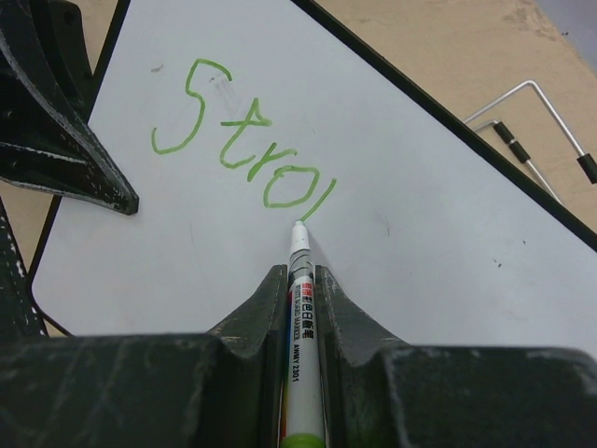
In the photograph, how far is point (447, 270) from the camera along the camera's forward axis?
0.560 ft

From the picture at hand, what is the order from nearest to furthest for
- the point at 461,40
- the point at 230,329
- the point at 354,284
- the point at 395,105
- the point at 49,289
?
the point at 230,329 < the point at 395,105 < the point at 354,284 < the point at 49,289 < the point at 461,40

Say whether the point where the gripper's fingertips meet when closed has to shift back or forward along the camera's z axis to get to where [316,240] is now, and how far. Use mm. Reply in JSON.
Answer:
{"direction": "forward", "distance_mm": 39}

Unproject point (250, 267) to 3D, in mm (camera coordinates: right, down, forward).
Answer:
(-31, 21, 209)

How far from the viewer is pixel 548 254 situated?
155 mm

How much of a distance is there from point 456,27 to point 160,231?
1.535 feet

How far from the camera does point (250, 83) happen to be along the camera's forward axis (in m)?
0.172

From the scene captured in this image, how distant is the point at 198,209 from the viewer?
206 mm

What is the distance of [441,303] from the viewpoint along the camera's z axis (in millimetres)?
176

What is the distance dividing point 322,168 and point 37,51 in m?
0.163

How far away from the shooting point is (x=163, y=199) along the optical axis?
211 millimetres

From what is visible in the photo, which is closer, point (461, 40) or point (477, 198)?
point (477, 198)

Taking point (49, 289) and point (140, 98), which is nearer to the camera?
point (140, 98)

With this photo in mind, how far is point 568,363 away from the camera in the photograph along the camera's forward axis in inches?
1.28

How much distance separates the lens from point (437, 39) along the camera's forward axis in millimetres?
470

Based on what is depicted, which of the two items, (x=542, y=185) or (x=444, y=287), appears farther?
(x=542, y=185)

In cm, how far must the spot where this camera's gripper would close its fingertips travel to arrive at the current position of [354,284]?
4.8

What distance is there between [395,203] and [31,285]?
0.277m

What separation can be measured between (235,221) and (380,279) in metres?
0.083

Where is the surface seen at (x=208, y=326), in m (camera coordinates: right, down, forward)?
(-0.062, 0.062, 0.234)

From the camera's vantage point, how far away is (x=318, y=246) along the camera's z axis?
0.189m

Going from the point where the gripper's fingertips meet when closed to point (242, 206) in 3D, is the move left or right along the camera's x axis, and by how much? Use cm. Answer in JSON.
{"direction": "left", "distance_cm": 3.3}

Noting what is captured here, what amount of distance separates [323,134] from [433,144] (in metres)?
0.049

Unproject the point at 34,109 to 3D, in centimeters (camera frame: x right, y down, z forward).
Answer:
(-14.4, -6.4, 19.3)

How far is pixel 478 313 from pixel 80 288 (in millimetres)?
255

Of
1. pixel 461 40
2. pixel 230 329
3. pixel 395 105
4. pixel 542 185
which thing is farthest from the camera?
pixel 461 40

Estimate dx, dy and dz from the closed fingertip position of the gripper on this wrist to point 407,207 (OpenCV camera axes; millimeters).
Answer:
(48, -28, 20)
